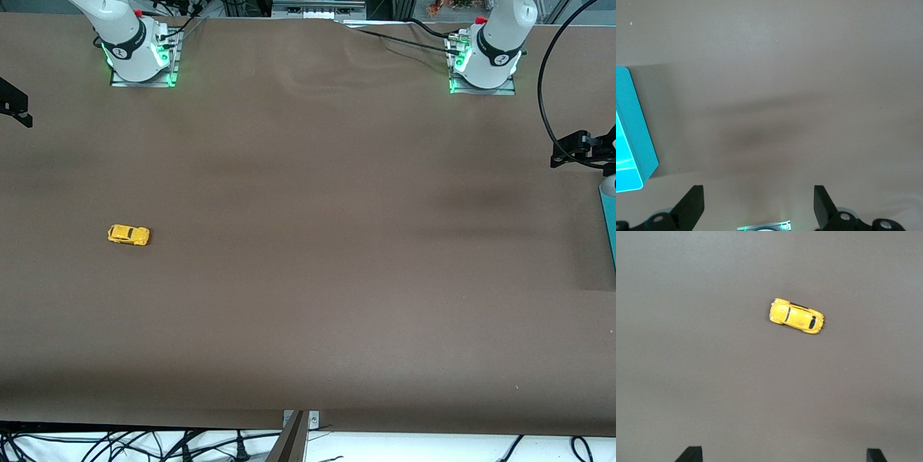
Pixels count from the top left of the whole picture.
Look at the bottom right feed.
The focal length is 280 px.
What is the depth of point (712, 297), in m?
0.57
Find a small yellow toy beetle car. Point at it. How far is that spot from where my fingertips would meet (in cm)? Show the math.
Where the fingertips would meet: pixel (786, 454), depth ≈ 16.4 cm
Small yellow toy beetle car: pixel (796, 315), depth ≈ 53.4 cm
Forward = object depth - fingertip depth = 53.4 - 16.4 = 37.0 cm
Right of the fingertips ≈ -0.6 cm
Down from the fingertips ≈ -13.0 cm
Distance = sqrt(forward^2 + right^2 + down^2) = sqrt(37.0^2 + (-0.6)^2 + (-13.0)^2) = 39.2 cm
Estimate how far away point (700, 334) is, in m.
0.58
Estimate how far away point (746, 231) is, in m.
0.54
